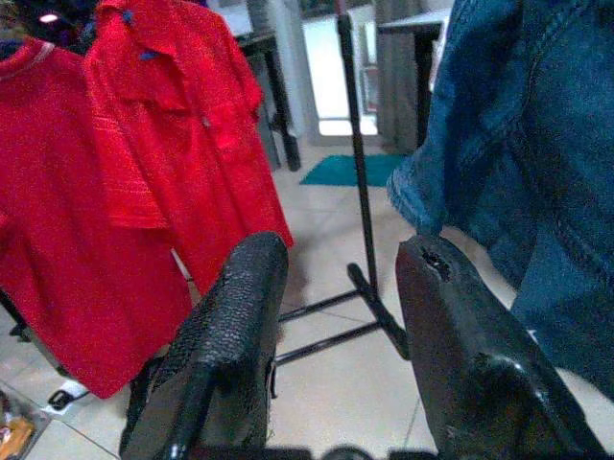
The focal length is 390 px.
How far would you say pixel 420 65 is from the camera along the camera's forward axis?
746mm

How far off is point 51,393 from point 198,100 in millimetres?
884

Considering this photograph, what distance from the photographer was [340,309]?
1.108 meters

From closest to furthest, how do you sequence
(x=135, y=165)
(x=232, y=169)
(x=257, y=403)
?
(x=257, y=403) → (x=135, y=165) → (x=232, y=169)

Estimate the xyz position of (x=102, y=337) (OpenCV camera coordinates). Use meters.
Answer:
(-0.417, 0.219, 0.772)

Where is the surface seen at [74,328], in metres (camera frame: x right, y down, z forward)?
(-0.451, 0.190, 0.735)

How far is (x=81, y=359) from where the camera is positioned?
2.496 feet

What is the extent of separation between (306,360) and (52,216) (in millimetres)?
649

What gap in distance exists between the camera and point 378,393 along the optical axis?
0.861 m

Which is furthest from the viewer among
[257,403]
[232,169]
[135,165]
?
[232,169]

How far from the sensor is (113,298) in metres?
0.769

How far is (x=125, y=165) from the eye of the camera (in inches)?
23.72

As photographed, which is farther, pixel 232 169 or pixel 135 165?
pixel 232 169

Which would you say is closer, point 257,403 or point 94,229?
point 257,403

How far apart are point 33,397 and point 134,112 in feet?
2.899

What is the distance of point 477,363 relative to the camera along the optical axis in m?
0.061

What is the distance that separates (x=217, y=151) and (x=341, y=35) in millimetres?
324

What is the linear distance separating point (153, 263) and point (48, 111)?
33.8 cm

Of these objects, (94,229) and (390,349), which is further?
(390,349)

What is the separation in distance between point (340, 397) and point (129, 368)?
469 millimetres

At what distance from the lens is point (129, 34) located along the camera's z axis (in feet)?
1.938

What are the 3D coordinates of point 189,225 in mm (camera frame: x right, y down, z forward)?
(-215, -7, 694)

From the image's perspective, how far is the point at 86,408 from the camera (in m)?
0.979
